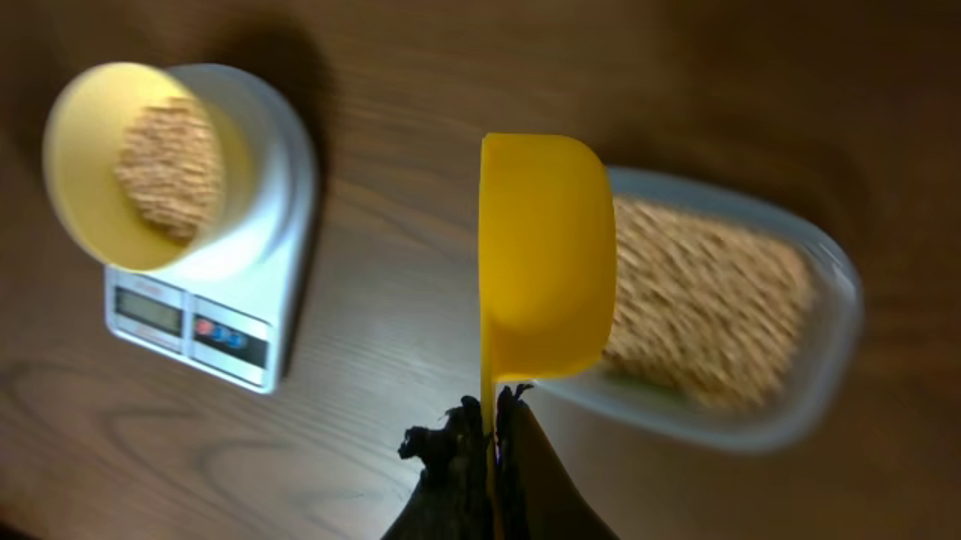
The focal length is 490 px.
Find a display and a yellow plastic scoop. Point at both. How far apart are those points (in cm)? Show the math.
Display: at (144, 309), depth ≈ 37.1 cm
Yellow plastic scoop: at (545, 227), depth ≈ 10.1 cm
Gap across the image ≈ 27.2 cm
Depth gap = 37.1 - 10.1 = 27.0 cm
Straight-line distance = √(gap across the image² + depth gap²) = √(27.2² + 27.0²) = 38.3 cm
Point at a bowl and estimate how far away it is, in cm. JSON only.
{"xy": [646, 405], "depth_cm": 25.0}
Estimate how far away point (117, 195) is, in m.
0.32
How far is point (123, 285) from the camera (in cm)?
37.0
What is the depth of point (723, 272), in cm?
24.9
